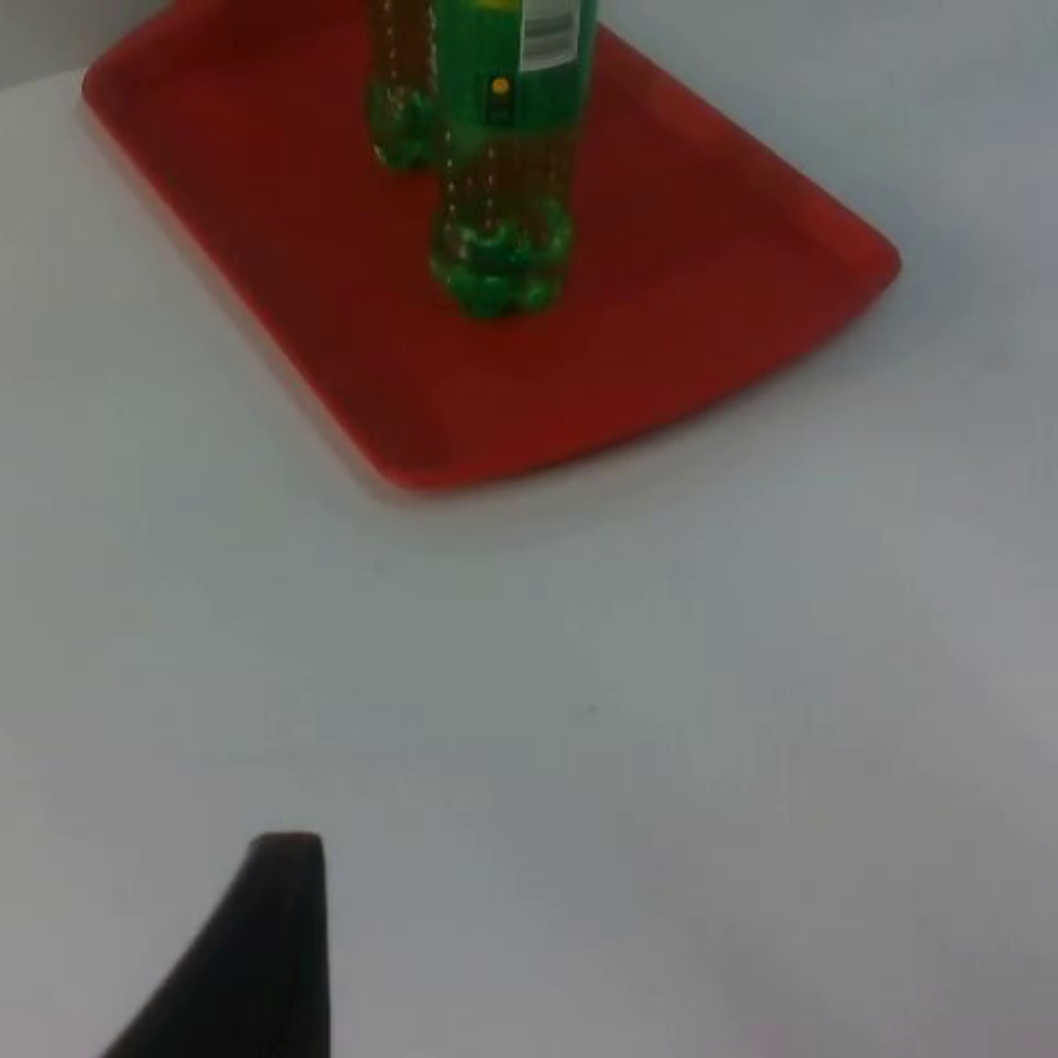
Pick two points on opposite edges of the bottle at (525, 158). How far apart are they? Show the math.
Actual size ≈ 5.2 cm
Opposite edges: (440, 157), (572, 159)
Size in the image = √((572 - 440)² + (159 - 157)²) = 132 px
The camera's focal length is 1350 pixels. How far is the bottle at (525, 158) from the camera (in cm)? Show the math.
Distance = focal length · actual size / size in the image = 1350 · 5.2 / 132 = 53.2 cm
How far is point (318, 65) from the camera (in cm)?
71.9
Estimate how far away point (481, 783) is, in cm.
44.5
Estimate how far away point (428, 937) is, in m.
0.41
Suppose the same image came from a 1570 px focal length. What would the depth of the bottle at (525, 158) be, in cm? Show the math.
Distance = focal length · actual size / size in the image = 1570 · 5.2 / 132 = 61.8 cm
